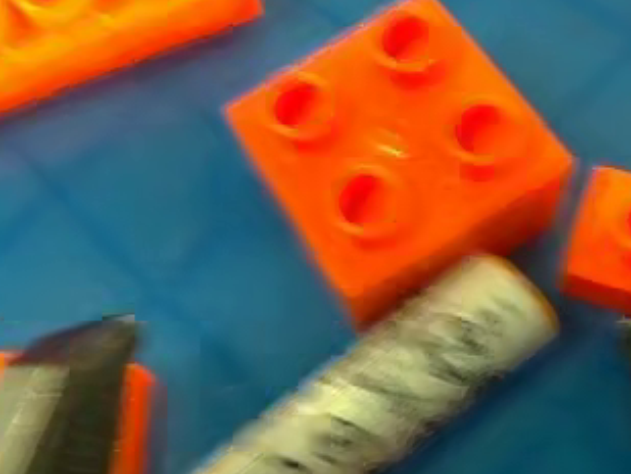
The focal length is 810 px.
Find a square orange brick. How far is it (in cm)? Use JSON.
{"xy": [399, 150], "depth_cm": 10.4}
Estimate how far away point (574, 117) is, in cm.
11.9
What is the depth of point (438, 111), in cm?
10.5
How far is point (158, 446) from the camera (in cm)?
11.5
